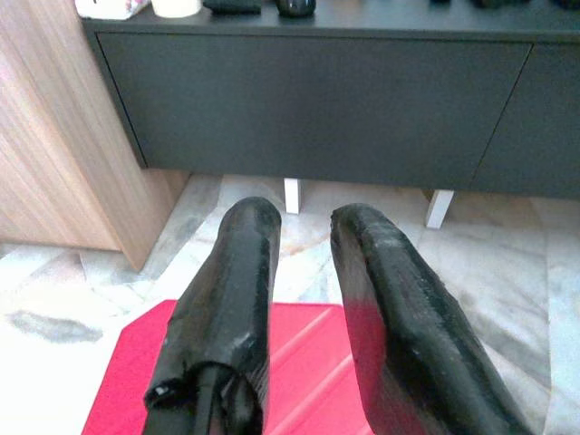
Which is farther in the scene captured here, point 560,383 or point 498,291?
point 498,291

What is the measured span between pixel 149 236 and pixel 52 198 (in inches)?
9.83

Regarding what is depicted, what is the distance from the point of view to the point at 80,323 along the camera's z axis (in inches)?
33.78

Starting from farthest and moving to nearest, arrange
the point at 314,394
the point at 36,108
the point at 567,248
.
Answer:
the point at 567,248
the point at 36,108
the point at 314,394

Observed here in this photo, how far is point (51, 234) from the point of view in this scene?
2.912 ft

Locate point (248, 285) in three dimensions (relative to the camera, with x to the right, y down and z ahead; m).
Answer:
(-0.007, 0.012, 0.062)

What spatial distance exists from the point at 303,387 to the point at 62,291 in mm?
838

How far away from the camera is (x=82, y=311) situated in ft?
2.886

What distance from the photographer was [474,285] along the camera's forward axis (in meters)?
0.895

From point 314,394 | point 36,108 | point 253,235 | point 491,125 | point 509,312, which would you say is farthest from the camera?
point 509,312

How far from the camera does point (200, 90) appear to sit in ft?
2.393

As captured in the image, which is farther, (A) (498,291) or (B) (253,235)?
(A) (498,291)

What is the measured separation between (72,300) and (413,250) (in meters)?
1.024

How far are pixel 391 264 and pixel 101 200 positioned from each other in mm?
826

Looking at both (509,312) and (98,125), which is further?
(509,312)

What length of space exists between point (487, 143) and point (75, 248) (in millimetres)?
1051

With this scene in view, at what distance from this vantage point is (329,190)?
114.0cm

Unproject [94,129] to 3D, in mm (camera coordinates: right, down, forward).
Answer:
(-393, -169, 734)

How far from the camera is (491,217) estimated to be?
3.404ft

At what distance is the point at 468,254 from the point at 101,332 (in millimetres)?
924

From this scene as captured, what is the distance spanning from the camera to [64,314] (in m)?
0.878

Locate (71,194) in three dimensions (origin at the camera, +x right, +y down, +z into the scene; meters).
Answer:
(-0.457, -0.039, 0.763)

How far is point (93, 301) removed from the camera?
2.945 feet
